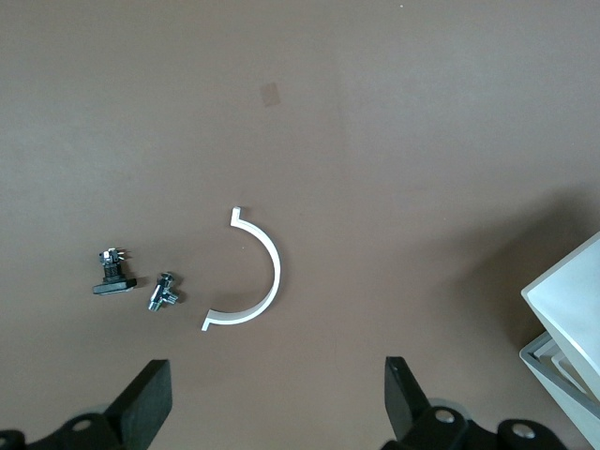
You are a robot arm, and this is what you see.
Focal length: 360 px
Query: Is the gap between the camera and point (119, 54) smaller than 20 centimeters? Reply YES or NO.
Result: NO
Query: What's the depth of point (172, 416) in this frame, in cm?
Result: 59.5 centimeters
Query: checking depth order, point (175, 396) or point (257, 71) nearer the camera?
Result: point (257, 71)
Query: what is distance between point (476, 128) and point (172, 416)
(in cm)
Result: 65.9 centimeters
Query: Distance of point (477, 234) from the lens, in cm?
Result: 55.7 centimeters
Query: Distance of point (476, 128) from the lens, in cm?
Result: 52.9 centimeters
Query: Estimate depth: point (98, 343). (in cm)
Result: 56.8 centimeters
